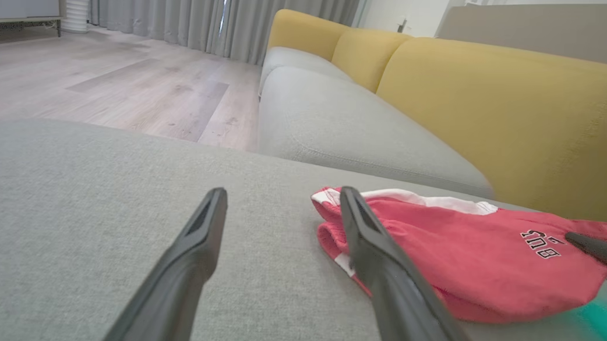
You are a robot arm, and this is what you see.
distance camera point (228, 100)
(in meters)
1.857 meters.
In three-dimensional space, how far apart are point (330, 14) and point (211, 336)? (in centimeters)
376.4 centimeters.
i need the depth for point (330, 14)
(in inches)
132.8 inches.
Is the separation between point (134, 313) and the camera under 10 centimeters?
Yes.
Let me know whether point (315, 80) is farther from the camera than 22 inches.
Yes.
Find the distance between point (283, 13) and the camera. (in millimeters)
2594 millimeters.
